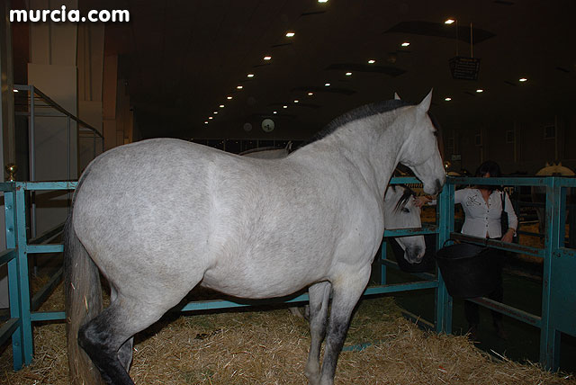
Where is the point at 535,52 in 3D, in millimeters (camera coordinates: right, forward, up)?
(7347, 11211, 4162)

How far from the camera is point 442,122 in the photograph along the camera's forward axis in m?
24.4

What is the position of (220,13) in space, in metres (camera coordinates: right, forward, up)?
(-1.50, 8.43, 3.99)

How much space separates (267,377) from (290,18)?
826cm

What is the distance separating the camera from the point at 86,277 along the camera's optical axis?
6.89 ft

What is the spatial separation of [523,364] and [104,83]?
1246 centimetres

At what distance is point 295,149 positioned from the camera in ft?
8.41

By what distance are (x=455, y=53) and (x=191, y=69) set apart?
350 inches

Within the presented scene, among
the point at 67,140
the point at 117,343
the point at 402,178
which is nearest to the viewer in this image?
the point at 117,343

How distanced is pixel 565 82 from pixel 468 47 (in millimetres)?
6332

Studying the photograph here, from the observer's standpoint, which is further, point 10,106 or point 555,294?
point 10,106

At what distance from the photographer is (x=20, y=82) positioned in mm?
15047

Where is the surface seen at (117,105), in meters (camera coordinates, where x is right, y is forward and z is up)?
(-6.21, 13.72, 3.16)

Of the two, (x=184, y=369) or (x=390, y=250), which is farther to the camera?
(x=390, y=250)

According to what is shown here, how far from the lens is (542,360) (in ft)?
9.05

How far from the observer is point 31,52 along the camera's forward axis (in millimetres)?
6641

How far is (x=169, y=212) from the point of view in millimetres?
1755

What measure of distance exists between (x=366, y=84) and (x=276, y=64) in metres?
4.78

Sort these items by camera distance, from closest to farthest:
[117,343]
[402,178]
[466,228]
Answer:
1. [117,343]
2. [402,178]
3. [466,228]

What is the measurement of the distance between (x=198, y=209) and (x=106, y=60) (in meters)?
12.0

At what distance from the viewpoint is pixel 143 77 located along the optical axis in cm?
1524

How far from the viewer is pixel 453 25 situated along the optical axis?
30.6ft

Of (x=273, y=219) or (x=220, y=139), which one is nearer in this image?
(x=273, y=219)
